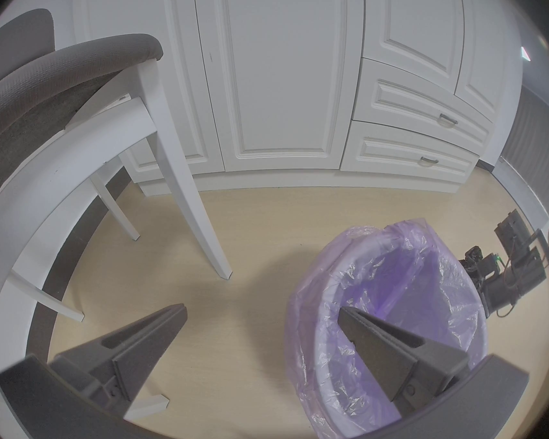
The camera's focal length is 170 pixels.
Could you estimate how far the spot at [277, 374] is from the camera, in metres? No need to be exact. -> Around 0.25 metres.
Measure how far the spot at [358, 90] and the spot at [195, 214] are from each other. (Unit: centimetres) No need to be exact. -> Around 52 centimetres.
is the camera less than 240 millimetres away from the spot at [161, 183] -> No
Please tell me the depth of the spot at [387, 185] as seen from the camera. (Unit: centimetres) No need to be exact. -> The camera is 63 centimetres from the spot at [387, 185].
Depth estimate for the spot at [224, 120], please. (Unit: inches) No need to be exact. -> 17 inches, roughly.
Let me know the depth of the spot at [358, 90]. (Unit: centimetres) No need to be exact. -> Roughly 37 centimetres.
